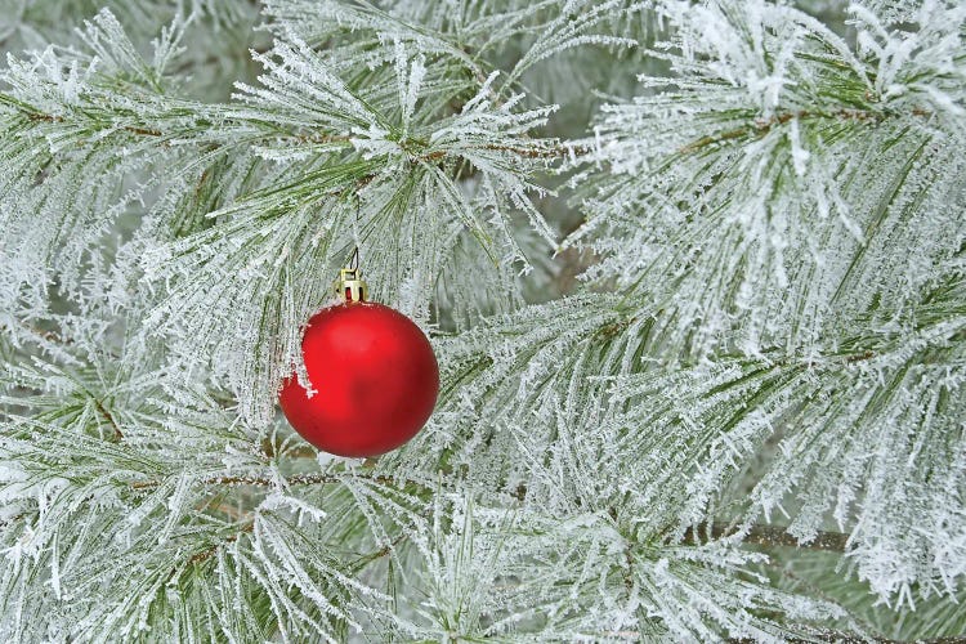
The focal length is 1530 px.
Prompt: The point at (361, 365): less than 30 cm from camera? Write 1 for yes and 0 for no.
Response: 0

Prompt: Estimate the distance that separates the point at (313, 17) and the point at (376, 388). I need it in cm.
Response: approx. 29.5 cm

Prompt: I need to know if the red glossy sphere is closer than 30 cm to the camera. Write 1 for yes and 0 for no.
Response: 0

